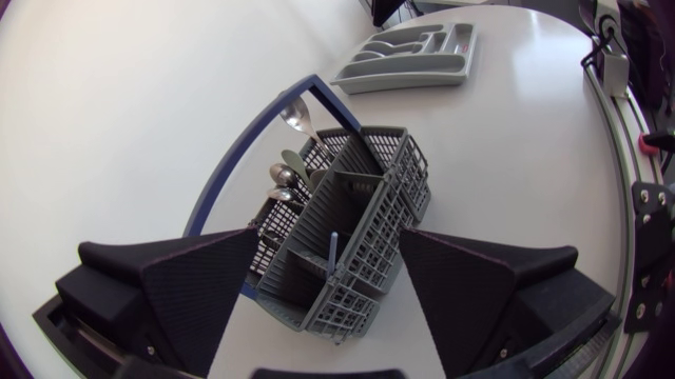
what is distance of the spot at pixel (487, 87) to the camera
35.3cm from the camera.
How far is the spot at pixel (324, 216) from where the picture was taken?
It's 26.1cm away.
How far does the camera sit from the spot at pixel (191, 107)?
Around 61.4cm.
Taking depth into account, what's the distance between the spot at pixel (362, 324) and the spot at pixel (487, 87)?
That's roughly 43.5cm.
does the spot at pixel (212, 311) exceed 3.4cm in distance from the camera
Yes.
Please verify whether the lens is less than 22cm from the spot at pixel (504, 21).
No.
